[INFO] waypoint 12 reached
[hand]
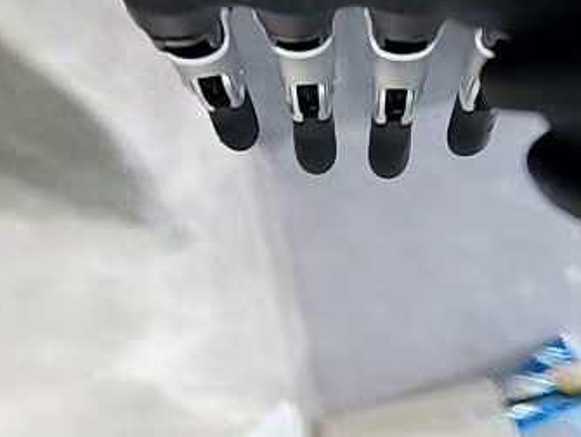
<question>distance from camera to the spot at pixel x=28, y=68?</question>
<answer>13.0 cm.</answer>
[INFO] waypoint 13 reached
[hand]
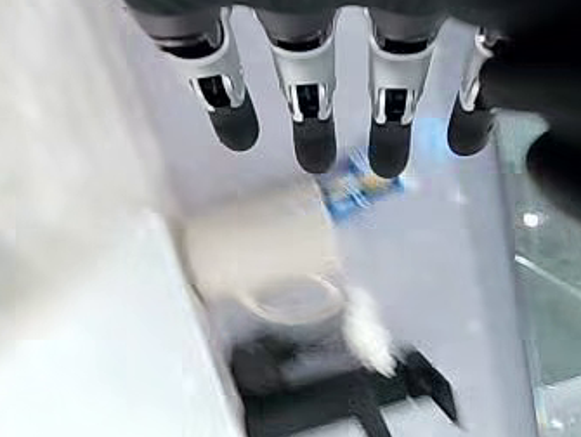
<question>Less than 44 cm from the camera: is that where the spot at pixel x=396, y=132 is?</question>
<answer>Yes.</answer>
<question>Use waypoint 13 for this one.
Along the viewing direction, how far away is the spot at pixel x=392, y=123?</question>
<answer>17.8 cm.</answer>
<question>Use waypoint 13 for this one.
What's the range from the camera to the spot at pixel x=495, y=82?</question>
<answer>6.9 cm.</answer>
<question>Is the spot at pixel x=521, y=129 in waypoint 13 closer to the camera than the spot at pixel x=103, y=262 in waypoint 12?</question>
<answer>No.</answer>
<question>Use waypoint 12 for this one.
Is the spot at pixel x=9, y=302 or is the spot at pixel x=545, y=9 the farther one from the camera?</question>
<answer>The spot at pixel x=9, y=302.</answer>
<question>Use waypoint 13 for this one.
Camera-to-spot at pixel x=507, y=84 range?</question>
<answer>6.7 cm.</answer>
